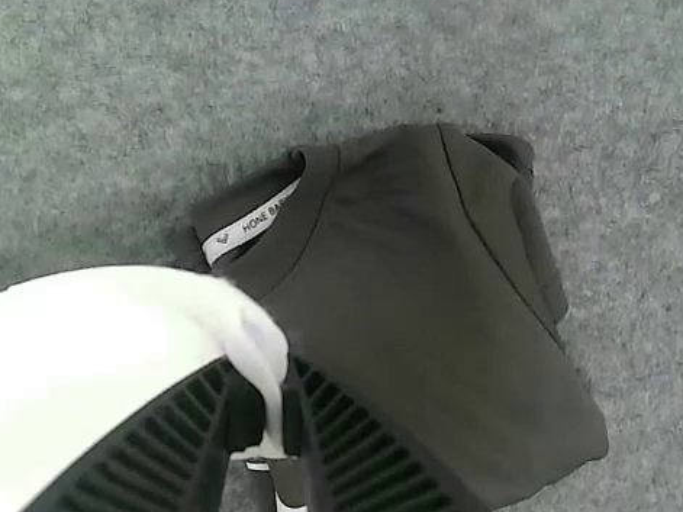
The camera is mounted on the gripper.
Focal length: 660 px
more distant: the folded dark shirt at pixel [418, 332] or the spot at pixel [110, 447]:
folded dark shirt at pixel [418, 332]
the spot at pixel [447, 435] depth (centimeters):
28.2
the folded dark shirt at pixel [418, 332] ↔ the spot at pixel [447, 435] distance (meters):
0.044
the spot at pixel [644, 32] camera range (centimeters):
35.9
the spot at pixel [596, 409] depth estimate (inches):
11.7
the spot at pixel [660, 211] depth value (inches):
13.6
